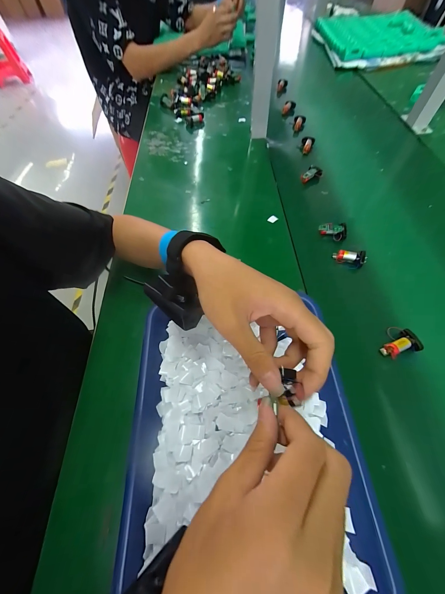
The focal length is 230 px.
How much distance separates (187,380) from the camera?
0.291 meters

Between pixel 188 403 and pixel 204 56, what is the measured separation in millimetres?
1156

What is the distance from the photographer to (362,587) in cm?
20.7

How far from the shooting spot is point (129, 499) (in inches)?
9.25

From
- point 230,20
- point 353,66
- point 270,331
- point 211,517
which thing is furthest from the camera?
point 353,66

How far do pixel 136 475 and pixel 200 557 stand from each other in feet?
0.553

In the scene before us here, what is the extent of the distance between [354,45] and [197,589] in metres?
1.488

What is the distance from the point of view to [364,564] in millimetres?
216

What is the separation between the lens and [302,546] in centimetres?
9.9

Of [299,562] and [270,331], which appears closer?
[299,562]

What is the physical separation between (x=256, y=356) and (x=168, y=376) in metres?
0.171

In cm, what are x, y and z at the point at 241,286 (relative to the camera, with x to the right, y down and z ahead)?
(1.5, -0.8, 17.7)

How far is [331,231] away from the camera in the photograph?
441 mm

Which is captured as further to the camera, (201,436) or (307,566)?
(201,436)

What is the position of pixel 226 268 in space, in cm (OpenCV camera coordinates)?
(0.3, -2.4, 18.8)

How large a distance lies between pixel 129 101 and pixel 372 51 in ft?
3.361

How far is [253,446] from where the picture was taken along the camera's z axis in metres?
0.150

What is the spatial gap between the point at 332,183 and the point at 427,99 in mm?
269

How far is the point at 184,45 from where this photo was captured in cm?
83.5

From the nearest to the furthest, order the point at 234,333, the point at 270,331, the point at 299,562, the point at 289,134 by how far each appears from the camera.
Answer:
1. the point at 299,562
2. the point at 234,333
3. the point at 270,331
4. the point at 289,134

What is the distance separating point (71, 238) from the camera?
26.3 centimetres

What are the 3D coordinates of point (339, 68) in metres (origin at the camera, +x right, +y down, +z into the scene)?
(0.449, -0.875, 0.863)

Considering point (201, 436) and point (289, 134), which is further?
point (289, 134)
